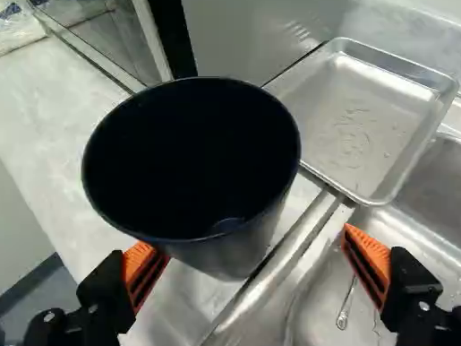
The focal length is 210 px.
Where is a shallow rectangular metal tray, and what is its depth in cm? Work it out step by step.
Pixel: (368, 108)
Edges: (291, 68), (422, 151)
Apparent size = sqrt((422 - 291)^2 + (151 - 68)^2) = 155 px
Physical size: about 23.8 cm
Distance = focal length * physical size / apparent size = 210 * 23.8 / 155 = 32.2 cm
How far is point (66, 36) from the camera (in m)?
0.364
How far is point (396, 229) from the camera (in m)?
0.441
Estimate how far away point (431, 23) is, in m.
0.346
